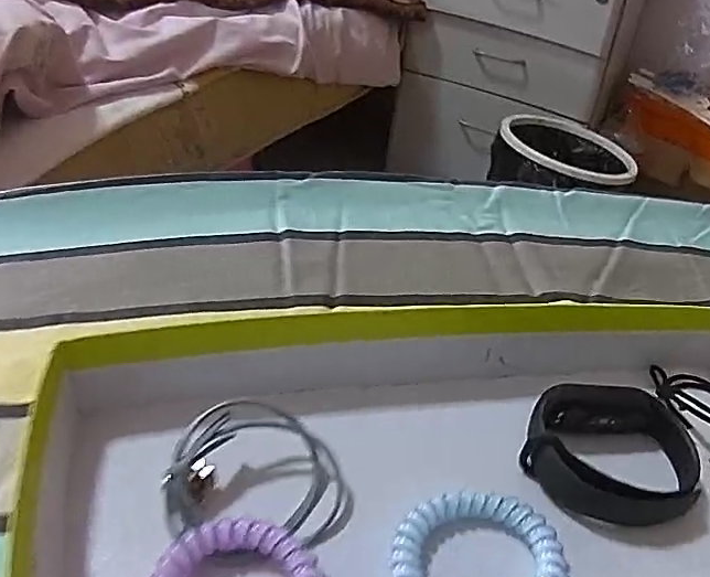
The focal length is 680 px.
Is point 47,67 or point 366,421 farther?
point 47,67

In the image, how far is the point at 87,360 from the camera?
0.713 ft

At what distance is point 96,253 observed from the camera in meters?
0.309

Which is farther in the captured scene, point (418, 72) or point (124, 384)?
point (418, 72)

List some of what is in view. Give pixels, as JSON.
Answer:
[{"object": "blue coil band", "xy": [482, 574]}, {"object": "bin", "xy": [562, 155]}, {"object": "grey cord bracelet", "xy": [254, 469]}, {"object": "black wristband", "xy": [612, 452]}]

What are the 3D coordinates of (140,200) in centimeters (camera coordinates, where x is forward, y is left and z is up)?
(34.2, 11.1, 5.0)

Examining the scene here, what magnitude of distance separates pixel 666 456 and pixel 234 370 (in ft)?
0.537

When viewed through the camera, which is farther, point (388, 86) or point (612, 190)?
point (388, 86)

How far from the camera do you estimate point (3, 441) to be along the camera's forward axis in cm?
21.5

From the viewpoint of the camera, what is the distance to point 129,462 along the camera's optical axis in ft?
0.694

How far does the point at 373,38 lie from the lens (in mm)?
1172

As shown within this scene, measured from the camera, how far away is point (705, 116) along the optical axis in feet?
4.242

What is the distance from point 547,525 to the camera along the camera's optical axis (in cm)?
19.3

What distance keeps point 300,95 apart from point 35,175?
0.515 m

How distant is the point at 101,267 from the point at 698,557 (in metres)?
0.276

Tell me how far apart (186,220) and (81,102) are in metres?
0.538

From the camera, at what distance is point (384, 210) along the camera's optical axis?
1.166ft

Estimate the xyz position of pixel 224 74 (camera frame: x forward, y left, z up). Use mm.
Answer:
(921, 185, 309)
